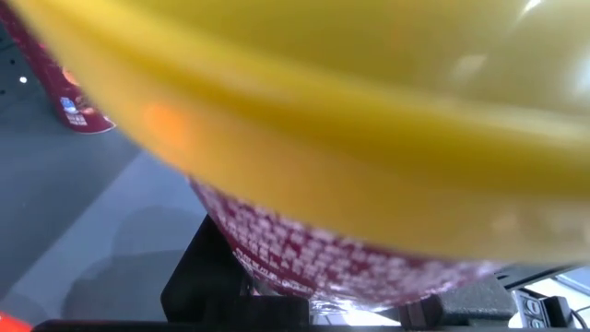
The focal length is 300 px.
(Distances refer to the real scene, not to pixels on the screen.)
How much distance lies between the spot at pixel <163, 269> and the spot at pixel <37, 91>, point to point? 0.281 m
What is the direct line distance between the spot at pixel <138, 314> and the spot at pixel <38, 48>? 0.236 m
Estimate the camera's range to the spot at pixel <38, 48>. 0.254 m
